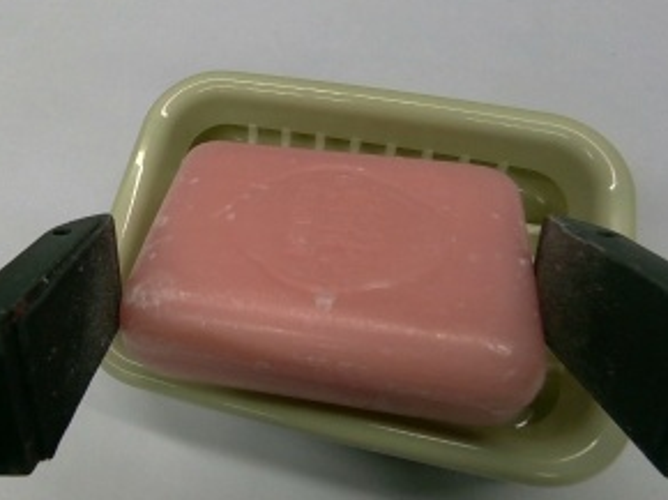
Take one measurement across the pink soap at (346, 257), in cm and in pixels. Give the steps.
Actual size: about 4.6 cm
Opposite edges: (324, 403), (362, 154)
Apparent size = sqrt((362 - 324)^2 + (403 - 154)^2) = 252 px
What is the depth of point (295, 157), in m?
0.10
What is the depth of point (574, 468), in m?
0.10
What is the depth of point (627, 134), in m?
0.15
